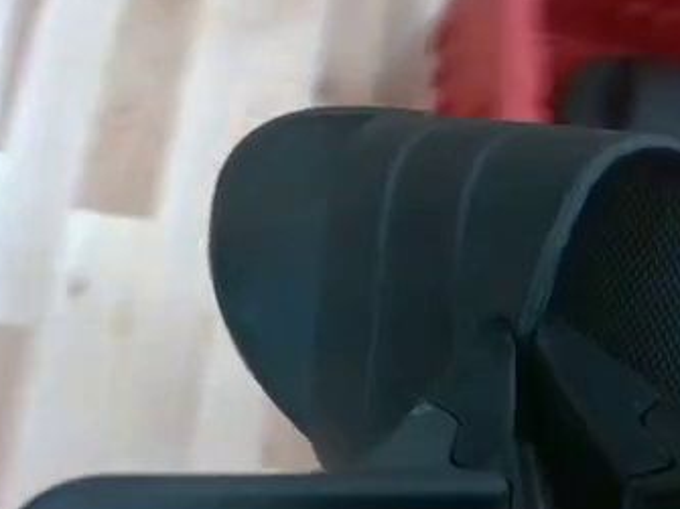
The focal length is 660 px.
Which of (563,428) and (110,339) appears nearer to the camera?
(563,428)

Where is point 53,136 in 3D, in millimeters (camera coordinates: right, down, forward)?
(-173, -74, 441)

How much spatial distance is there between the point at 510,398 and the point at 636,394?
1.5 cm

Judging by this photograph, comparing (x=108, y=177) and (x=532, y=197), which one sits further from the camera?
(x=108, y=177)

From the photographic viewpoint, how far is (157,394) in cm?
42.8

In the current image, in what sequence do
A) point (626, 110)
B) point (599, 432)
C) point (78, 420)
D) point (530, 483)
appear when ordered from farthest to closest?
point (626, 110)
point (78, 420)
point (530, 483)
point (599, 432)

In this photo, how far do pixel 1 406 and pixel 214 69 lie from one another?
9.57 inches

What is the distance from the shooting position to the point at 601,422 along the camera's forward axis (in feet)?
0.21

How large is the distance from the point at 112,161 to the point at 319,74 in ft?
0.50

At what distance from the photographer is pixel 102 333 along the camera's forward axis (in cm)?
42.8

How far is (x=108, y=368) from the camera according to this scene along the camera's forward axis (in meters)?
0.42

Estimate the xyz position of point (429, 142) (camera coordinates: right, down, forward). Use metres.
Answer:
(0.019, -0.024, 0.138)

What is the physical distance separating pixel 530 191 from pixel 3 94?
0.41m

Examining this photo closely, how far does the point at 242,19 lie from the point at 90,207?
168 mm

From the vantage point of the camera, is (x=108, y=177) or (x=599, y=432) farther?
(x=108, y=177)

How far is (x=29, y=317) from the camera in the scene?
0.42 m

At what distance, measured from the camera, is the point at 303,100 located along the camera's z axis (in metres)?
0.48

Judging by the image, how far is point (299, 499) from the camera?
1.44 inches

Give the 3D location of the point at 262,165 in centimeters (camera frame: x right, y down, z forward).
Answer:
(-1.9, -2.3, 17.7)

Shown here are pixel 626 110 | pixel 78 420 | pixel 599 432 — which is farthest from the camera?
pixel 626 110

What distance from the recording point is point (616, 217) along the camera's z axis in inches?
4.85

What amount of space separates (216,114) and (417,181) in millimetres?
357

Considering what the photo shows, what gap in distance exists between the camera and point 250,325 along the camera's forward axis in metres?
0.18
